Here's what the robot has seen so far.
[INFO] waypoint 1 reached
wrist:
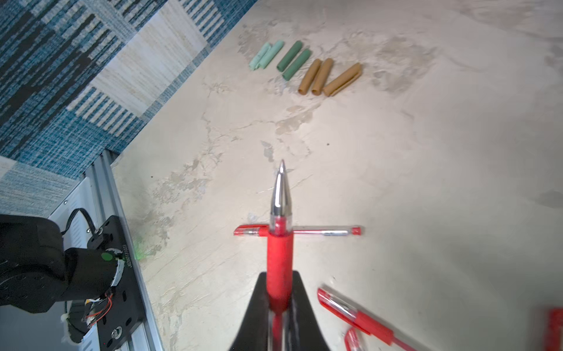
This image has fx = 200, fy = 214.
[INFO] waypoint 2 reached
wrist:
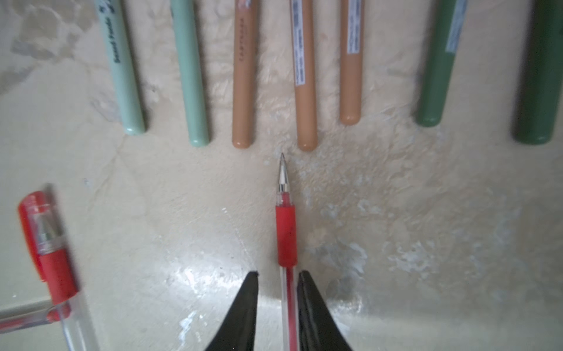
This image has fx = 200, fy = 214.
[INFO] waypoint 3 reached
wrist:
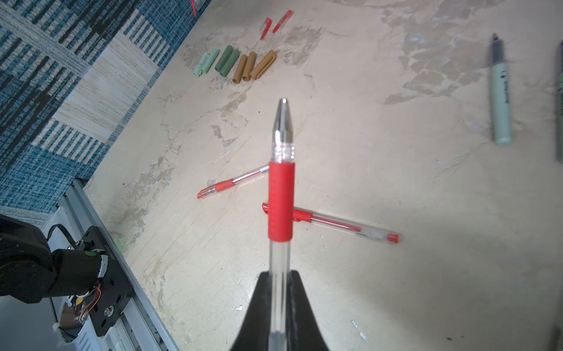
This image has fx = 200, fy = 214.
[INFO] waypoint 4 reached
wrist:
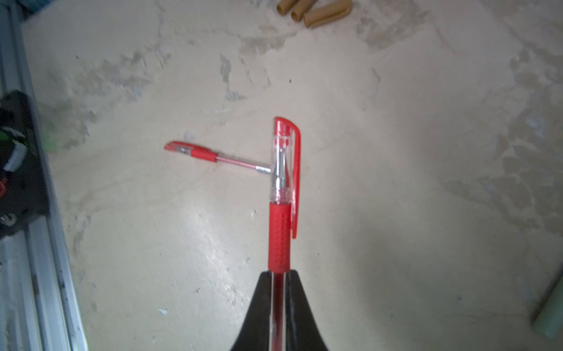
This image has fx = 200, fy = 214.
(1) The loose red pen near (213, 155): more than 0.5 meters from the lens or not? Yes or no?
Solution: no
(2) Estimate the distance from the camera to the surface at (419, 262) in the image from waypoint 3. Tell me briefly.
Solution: Estimated at 0.175 meters.
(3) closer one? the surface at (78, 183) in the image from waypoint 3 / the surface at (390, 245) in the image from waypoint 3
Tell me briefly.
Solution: Closer: the surface at (390, 245) in the image from waypoint 3
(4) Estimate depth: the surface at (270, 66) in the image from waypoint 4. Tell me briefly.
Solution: 0.240 meters or so.
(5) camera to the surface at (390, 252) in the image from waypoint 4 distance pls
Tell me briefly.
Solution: I'd say 0.172 meters.
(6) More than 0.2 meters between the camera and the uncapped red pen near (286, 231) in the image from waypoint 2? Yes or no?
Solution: no
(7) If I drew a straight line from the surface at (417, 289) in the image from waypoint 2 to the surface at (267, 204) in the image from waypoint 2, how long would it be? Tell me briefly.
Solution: roughly 0.088 meters
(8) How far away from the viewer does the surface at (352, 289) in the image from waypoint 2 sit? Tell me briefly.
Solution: I'd say 0.107 meters.
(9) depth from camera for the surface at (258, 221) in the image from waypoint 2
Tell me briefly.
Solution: About 0.112 meters from the camera.
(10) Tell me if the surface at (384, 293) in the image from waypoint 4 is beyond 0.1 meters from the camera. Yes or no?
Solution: yes
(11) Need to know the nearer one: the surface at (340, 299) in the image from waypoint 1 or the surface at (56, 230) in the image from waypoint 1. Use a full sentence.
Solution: That would be the surface at (340, 299) in the image from waypoint 1.
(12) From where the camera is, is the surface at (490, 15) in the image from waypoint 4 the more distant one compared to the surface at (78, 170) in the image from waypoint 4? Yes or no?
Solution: no
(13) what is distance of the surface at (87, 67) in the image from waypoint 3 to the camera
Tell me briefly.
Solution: Approximately 0.476 meters.
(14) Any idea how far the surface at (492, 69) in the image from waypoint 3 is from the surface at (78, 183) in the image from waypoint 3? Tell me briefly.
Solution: They're about 0.810 meters apart.
